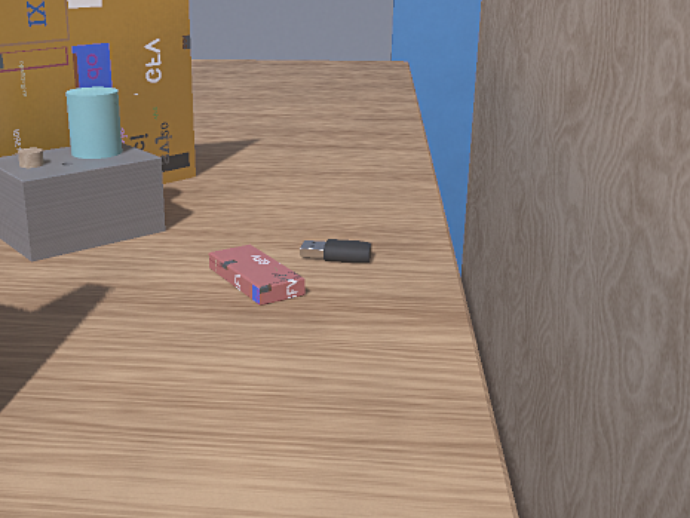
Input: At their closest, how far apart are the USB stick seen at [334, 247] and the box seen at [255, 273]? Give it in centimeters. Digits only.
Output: 2.1
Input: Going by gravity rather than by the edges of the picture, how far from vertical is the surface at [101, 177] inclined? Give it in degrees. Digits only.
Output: 0
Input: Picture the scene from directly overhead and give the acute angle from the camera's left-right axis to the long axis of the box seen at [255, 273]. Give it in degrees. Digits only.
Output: 56
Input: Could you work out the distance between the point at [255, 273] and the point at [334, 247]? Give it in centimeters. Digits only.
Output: 5.3
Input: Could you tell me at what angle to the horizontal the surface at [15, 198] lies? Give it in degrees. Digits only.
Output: 90
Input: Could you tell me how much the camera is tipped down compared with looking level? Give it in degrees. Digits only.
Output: 21
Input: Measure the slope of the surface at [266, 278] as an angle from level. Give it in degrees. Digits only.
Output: 2
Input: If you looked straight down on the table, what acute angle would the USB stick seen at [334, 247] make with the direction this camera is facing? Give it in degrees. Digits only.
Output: 83
